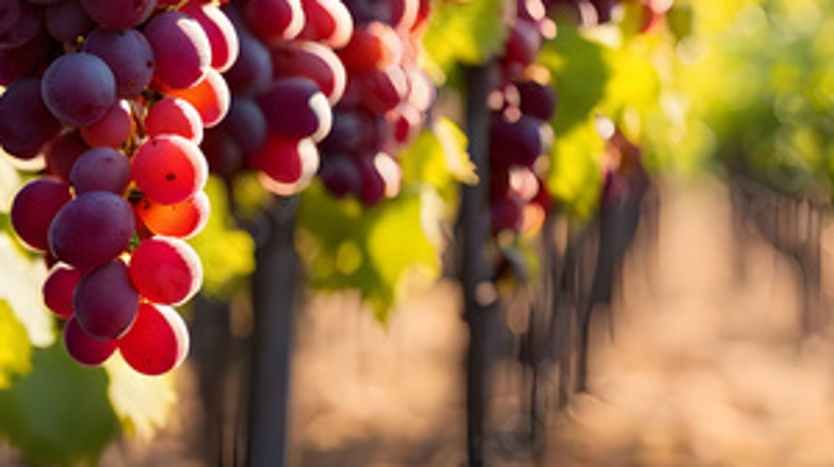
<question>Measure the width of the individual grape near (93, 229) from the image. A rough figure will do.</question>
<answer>18 mm.</answer>
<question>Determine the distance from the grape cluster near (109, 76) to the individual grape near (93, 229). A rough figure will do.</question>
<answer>40 mm.</answer>
